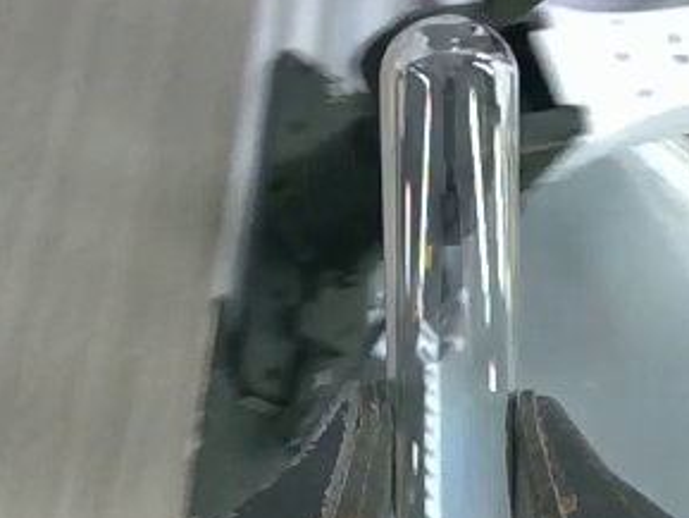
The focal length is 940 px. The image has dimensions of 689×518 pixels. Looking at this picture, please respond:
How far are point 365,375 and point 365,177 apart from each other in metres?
0.097

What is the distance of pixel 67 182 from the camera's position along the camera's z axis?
1.292 feet

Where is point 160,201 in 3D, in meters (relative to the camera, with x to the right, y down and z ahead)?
(-0.078, -0.024, 0.421)

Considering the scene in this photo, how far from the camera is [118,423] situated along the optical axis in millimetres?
361

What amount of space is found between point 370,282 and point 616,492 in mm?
365

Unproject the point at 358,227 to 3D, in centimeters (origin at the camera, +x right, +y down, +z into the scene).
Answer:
(0.7, -1.3, 41.2)

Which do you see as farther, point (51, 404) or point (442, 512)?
point (51, 404)

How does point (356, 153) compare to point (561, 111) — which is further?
point (356, 153)

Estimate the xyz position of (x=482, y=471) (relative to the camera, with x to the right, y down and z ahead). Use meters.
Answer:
(0.020, 0.030, 0.132)

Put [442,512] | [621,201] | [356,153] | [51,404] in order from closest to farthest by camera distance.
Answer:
1. [442,512]
2. [51,404]
3. [356,153]
4. [621,201]

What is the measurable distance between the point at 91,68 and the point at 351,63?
0.585ft

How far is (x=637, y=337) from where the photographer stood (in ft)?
2.171

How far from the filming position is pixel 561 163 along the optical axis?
379 millimetres

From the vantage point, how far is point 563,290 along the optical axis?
24.45 inches

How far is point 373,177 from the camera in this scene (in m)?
0.397

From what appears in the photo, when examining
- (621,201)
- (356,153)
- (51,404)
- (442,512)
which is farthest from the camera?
(621,201)

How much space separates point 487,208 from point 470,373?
0.024 metres

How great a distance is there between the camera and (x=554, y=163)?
373mm

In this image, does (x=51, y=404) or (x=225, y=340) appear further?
(x=225, y=340)

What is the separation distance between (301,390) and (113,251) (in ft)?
0.321

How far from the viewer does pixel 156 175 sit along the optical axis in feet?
1.398

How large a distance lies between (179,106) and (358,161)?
10.2 centimetres

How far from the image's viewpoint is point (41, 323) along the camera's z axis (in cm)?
35.9
